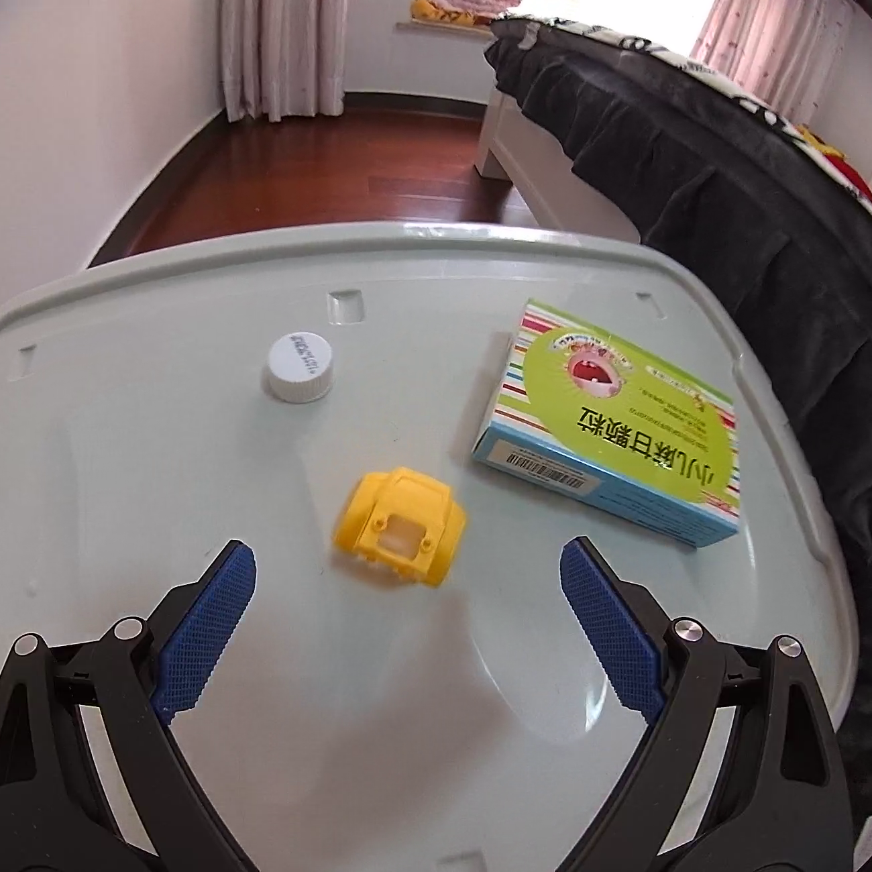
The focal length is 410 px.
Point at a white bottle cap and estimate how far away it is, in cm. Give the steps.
Pixel: (300, 368)
Edges: (264, 367), (333, 367)
Apparent size = 333 - 264 = 69 px
Real size ~ 3.2 cm
Distance = focal length * real size / apparent size = 410 * 3.2 / 69 = 19.0 cm
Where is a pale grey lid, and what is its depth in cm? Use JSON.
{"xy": [138, 509], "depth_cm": 15.3}
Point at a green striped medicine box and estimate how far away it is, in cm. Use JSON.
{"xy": [612, 429], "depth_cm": 16.6}
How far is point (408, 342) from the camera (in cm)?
21.6
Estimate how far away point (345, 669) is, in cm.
13.6
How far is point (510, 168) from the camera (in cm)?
86.7
